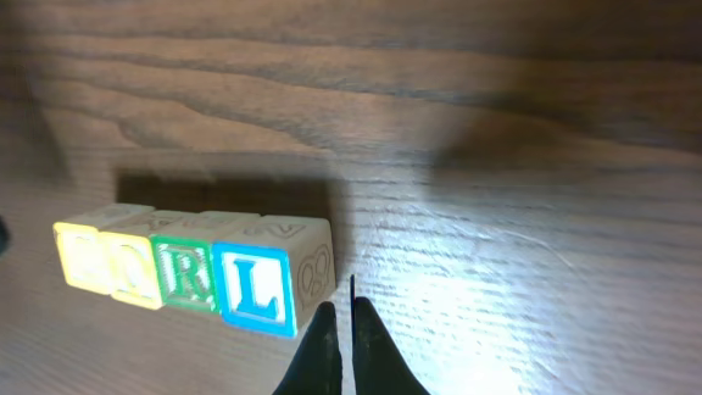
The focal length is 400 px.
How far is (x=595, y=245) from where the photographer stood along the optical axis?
11.4cm

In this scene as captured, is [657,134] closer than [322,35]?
Yes

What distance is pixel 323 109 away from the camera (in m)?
0.14

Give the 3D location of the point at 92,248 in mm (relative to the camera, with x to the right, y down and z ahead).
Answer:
(-107, 21, 157)

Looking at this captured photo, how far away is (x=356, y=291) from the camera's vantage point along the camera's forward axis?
149mm

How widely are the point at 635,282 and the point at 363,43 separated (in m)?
0.10

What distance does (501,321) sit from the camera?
0.426 ft

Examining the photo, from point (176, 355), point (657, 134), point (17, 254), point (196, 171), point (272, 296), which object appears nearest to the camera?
point (657, 134)

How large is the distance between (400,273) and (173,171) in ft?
0.35

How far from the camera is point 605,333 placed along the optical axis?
0.390 feet

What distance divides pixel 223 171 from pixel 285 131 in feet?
0.12

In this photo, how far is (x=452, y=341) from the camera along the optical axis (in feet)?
0.45

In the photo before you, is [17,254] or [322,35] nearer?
[322,35]

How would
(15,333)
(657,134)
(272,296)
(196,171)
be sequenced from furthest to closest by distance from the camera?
(15,333), (196,171), (272,296), (657,134)

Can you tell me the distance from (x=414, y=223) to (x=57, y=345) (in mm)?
261

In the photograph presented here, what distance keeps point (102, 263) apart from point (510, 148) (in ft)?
0.52

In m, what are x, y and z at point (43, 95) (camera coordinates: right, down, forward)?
(-0.158, -0.052, 0.193)

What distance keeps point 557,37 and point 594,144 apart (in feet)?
0.10

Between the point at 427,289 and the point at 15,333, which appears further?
the point at 15,333

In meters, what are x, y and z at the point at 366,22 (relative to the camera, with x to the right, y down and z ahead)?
(0.005, -0.054, 0.122)

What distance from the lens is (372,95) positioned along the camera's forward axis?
0.13 meters

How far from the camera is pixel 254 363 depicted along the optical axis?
0.18 meters

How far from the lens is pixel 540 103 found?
109 millimetres
